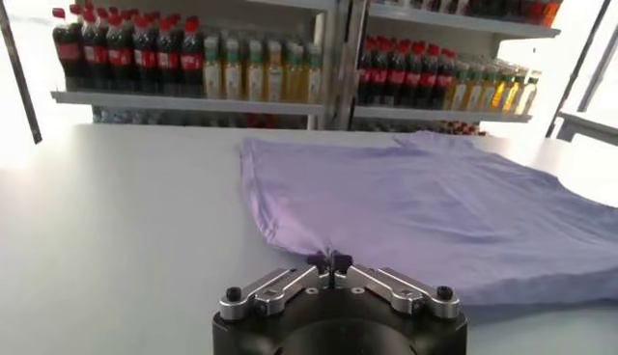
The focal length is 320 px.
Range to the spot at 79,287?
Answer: About 26.7 cm.
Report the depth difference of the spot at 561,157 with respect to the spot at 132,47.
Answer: About -27.7 cm.
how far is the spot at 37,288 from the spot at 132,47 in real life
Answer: About 96.0 cm.
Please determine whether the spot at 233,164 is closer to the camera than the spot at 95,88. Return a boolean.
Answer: True
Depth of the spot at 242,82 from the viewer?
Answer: About 112.7 cm.
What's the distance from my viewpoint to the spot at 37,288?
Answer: About 26.1 cm.
